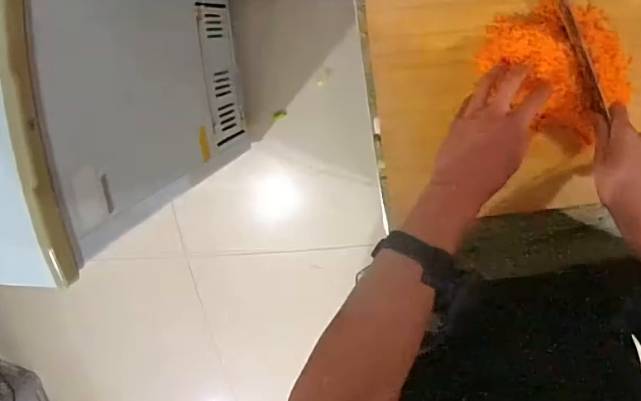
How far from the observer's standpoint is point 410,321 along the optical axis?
0.40 m

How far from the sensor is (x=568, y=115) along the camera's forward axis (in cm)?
54.7

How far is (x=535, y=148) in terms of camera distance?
611 mm

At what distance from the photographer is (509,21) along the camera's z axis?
54.3 centimetres

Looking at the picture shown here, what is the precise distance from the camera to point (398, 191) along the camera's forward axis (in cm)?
66.8

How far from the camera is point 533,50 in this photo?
1.726ft

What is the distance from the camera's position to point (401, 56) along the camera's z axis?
0.62 meters

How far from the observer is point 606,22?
20.43 inches

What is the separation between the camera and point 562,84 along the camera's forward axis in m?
0.52
